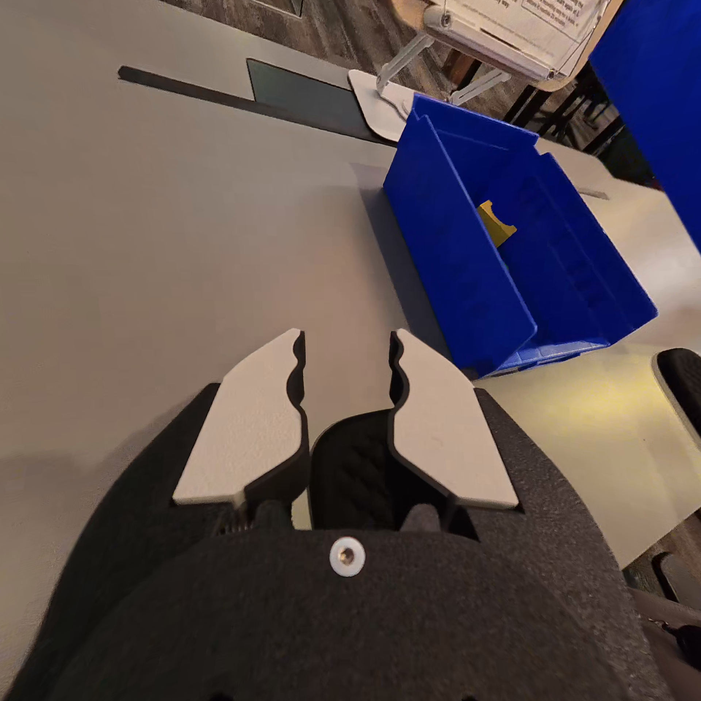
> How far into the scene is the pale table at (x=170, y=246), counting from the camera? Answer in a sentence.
Looking through the camera, the pale table at (x=170, y=246) is about 0.249 m away.
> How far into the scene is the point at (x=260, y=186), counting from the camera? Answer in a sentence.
Looking through the camera, the point at (x=260, y=186) is about 0.313 m away.
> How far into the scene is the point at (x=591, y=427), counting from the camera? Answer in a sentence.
Looking through the camera, the point at (x=591, y=427) is about 0.356 m away.
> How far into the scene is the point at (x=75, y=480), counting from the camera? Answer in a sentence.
Looking through the camera, the point at (x=75, y=480) is about 0.170 m away.
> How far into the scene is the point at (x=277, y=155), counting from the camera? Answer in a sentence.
Looking through the camera, the point at (x=277, y=155) is about 0.342 m away.
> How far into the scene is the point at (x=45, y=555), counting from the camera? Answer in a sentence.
Looking through the camera, the point at (x=45, y=555) is about 0.154 m away.
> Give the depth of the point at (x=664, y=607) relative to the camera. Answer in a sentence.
The point at (x=664, y=607) sits 0.312 m from the camera.
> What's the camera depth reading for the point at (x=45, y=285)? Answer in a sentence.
Along the camera's viewing axis, the point at (x=45, y=285) is 0.204 m out.
